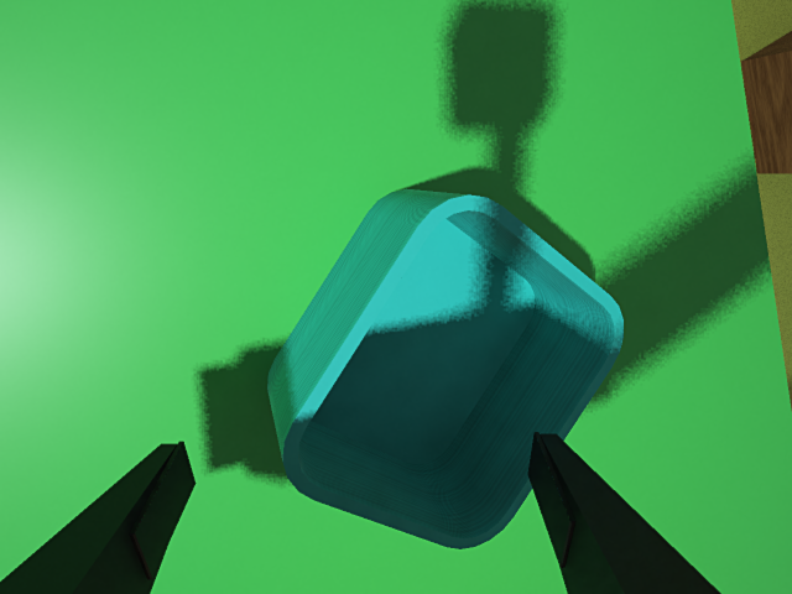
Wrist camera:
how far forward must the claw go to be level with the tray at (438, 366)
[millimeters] 58 millimetres
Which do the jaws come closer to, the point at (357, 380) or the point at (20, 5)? the point at (357, 380)
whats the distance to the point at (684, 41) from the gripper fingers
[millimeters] 221 millimetres
